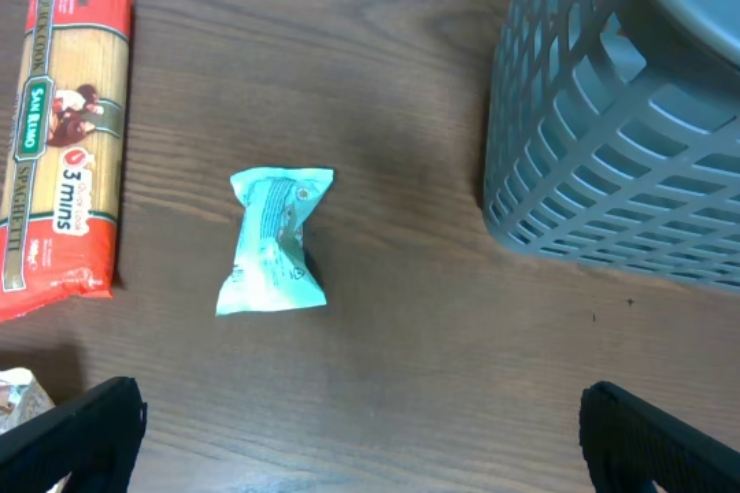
Estimate the left/right move needed to align the gripper with the red spaghetti packet seen at (60, 199). Give it in cm. Positive means right. -> -23.0
How far is the teal packet seen at (270, 285) in front of your fingers, counting only the gripper's forward direction? Give it in cm. -> 20.7
What lateral correction lines the TCP up with the teal packet seen at (270, 285)? Give it in cm. Count right as positive. -> -6.7
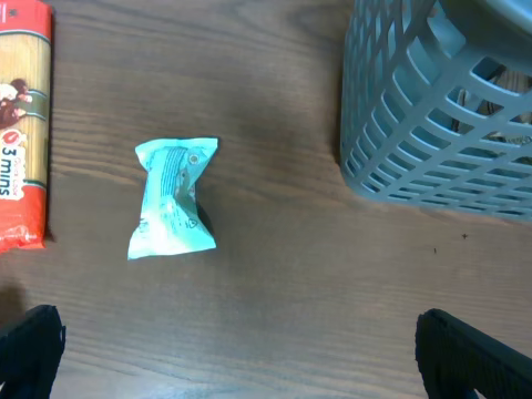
Estimate the left/right move needed to align the gripper with the white printed packet seen at (170, 233). Give it in cm. Positive means right. -> -6.3
How far is the white printed packet seen at (170, 233) in front of your fingers, counting only the gripper's forward direction? Give it in cm. -> 20.7
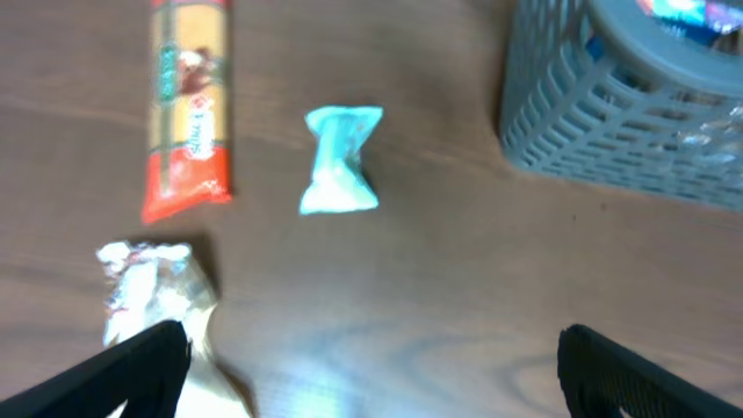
Estimate the left/right move needed to align the gripper with the red spaghetti packet seen at (189, 158). Give it in cm. Count right as positive. -> -19.8
How far is the red spaghetti packet seen at (189, 158) in front of your fingers, counting only the gripper's forward direction? Give it in cm. -> 31.4
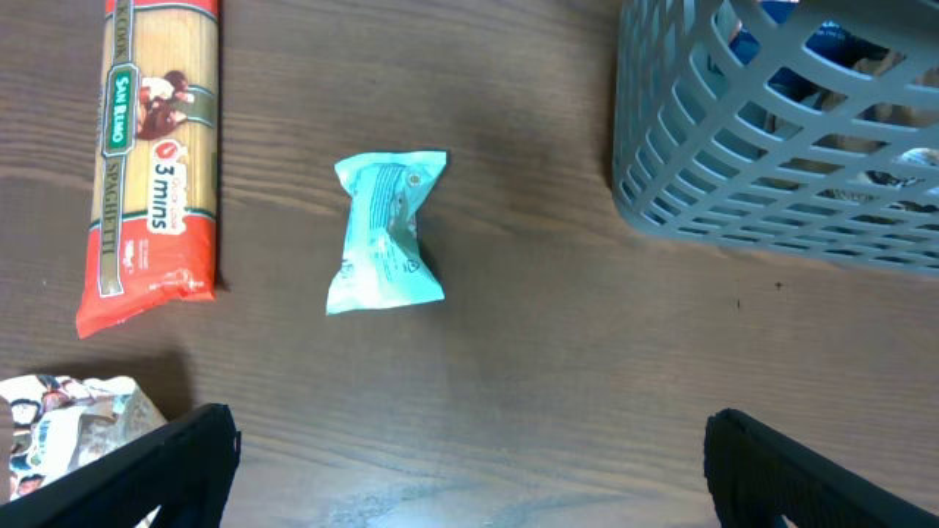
Estimate the left/right move needed to align the gripper with the teal packet seen at (383, 279). Give it in cm. Count right as positive. -> -5.9
How far is the white printed packet seen at (85, 417) in front of your fingers, counting only the gripper's forward direction? Give it in cm. -> 14.7
